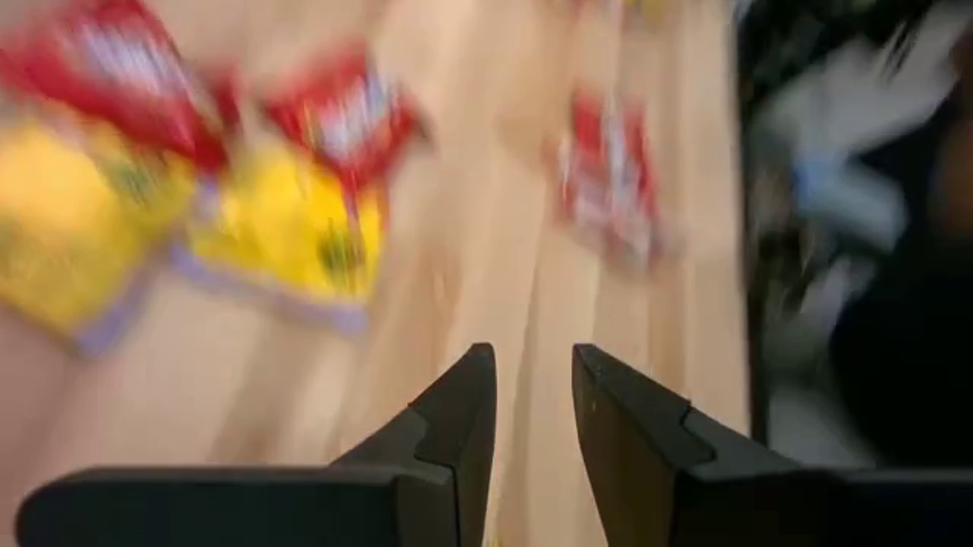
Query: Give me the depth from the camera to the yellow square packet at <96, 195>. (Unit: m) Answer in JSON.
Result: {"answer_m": 0.183}
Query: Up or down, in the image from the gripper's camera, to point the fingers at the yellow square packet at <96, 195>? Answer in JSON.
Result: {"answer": "up"}
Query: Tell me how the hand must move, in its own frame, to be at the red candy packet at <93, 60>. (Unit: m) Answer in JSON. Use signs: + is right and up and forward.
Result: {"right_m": -0.172, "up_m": 0.071, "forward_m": 0.119}
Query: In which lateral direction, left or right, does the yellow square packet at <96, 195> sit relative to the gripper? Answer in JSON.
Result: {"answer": "left"}
